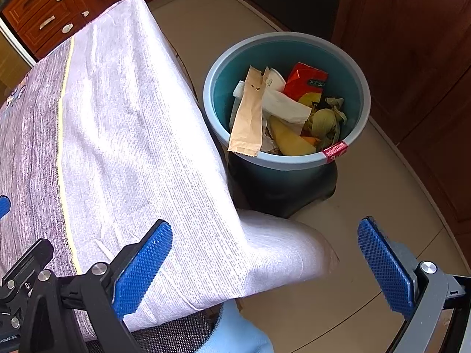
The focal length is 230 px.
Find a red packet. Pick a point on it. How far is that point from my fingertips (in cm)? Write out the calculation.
Where the fingertips would meet: at (266, 220), depth ≈ 12.9 cm
Red packet: at (304, 80), depth ≈ 36.1 cm
Forward = object depth - fingertip depth = 36.1 - 12.9 = 23.2 cm
Right of the fingertips ≈ 6.5 cm
Down from the fingertips ≈ -16.5 cm
Distance = √(forward² + right² + down²) = √(23.2² + 6.5² + (-16.5)²) = 29.2 cm
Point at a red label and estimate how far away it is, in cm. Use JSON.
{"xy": [337, 150], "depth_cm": 25.6}
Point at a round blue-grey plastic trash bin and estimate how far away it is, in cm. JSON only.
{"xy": [279, 51], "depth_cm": 36.1}
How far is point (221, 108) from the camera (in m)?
0.343
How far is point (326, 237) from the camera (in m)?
0.616
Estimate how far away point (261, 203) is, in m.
0.567
